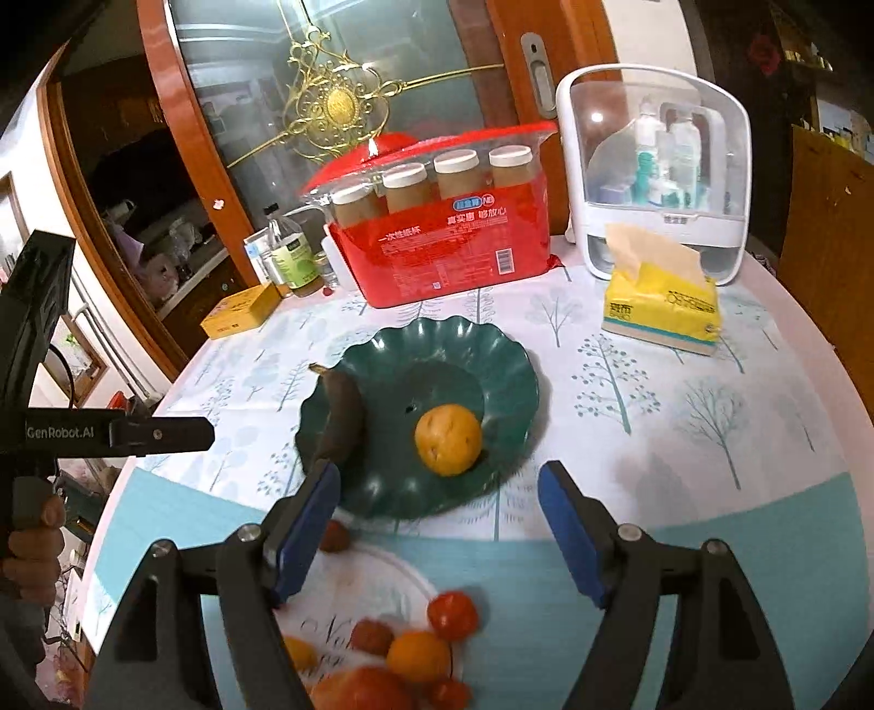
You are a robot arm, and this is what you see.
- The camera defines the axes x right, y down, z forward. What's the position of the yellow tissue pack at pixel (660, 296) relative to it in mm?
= (224, -80, 277)
